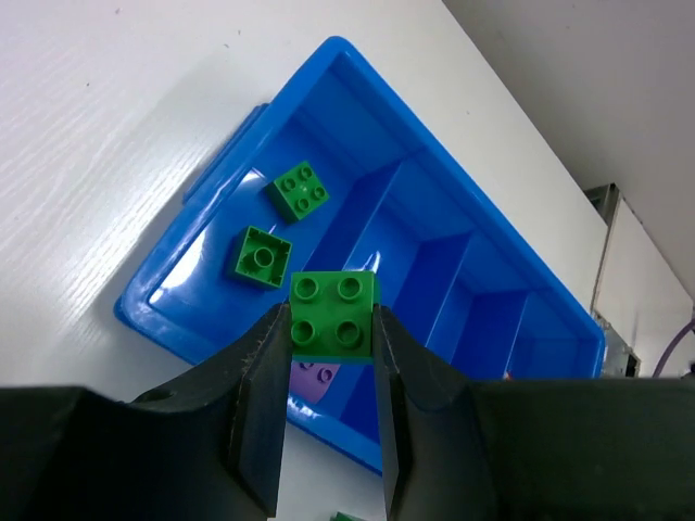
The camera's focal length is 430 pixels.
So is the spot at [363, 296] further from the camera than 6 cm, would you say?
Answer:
Yep.
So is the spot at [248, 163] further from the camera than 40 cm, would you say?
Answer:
Nope.
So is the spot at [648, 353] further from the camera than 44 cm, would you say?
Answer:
Yep.
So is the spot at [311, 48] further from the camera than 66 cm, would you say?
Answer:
Nope.
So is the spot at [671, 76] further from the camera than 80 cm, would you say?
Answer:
Nope.
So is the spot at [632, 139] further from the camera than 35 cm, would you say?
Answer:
Yep.
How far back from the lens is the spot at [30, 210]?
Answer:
21.9 cm.
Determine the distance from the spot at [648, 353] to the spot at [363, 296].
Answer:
63.2 cm.
